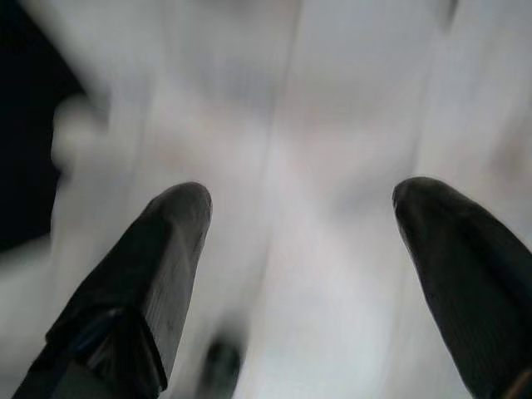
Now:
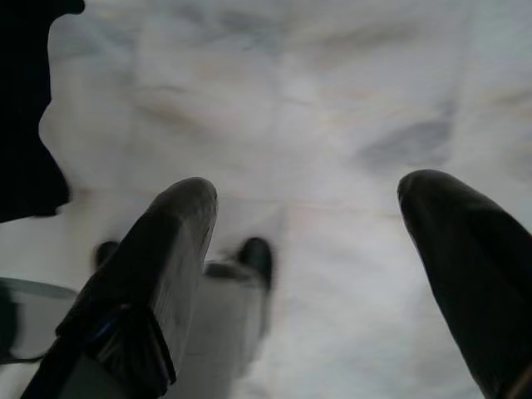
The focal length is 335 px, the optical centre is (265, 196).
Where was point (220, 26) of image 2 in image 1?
[221, 63]
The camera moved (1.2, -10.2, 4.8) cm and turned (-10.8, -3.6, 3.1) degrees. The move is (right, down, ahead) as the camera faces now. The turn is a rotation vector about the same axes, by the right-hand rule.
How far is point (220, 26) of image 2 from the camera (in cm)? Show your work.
Same point in image 1: (221, 63)
Lens distortion: small
Without the rotation = (221, 63) rotated by (10.8, 3.6, -3.1) degrees = (229, -13)
Disparity in y = -13 - 26 = -39 px
Pixels from centre = -13 - 196 = -209 px
Depth = (focal length * move down - pixels from centre * move ahead) / disparity = (335 * (-10.2) - (-209) * 4.8) / (-39) = (-3417 - (-1003.2)) / (-39) = -2413.8 / (-39) = 61.9 cm
